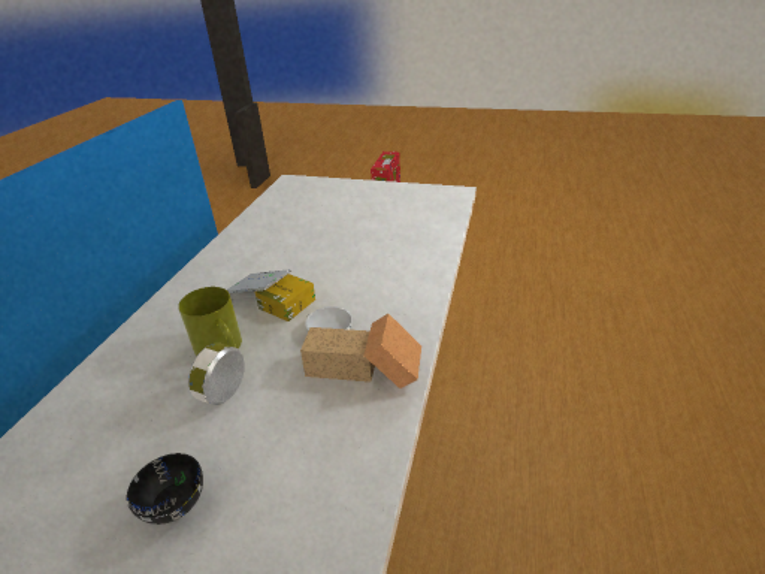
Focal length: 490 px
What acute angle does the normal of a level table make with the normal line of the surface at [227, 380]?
Roughly 90 deg
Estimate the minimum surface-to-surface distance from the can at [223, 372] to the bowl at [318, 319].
Roughly 119 mm
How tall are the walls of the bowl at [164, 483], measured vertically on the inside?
Roughly 35 mm
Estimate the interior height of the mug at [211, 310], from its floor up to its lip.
Roughly 87 mm
